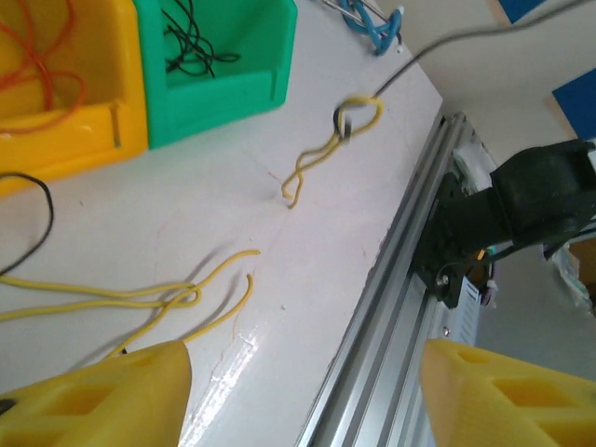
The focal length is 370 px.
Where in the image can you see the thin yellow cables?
(140, 294)

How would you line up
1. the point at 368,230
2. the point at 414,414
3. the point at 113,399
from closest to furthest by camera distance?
the point at 113,399 < the point at 414,414 < the point at 368,230

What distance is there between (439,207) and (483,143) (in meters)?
0.32

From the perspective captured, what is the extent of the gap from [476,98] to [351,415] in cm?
58.0

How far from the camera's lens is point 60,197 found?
0.588ft

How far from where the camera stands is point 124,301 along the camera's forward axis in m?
0.18

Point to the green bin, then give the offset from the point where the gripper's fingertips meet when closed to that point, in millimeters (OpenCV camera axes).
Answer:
[233,65], offset (-49, -150, 174)

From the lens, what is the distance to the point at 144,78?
16.6cm

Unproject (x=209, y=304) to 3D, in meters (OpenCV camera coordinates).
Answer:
(-0.051, 0.047, 0.210)

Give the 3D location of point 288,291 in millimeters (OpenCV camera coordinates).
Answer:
(-7, 47, 251)

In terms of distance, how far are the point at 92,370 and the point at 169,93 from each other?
143 millimetres

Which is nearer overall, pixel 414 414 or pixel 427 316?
pixel 414 414

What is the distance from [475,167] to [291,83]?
34.8 cm

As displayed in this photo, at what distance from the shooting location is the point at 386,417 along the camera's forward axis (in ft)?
0.89

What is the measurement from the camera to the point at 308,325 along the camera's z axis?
0.25 m

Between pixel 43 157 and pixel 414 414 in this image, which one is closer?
pixel 43 157

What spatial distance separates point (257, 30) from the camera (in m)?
0.25

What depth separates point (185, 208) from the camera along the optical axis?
22.2 centimetres

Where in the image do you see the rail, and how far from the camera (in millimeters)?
(372, 344), 291 millimeters

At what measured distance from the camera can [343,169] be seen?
34.5 centimetres
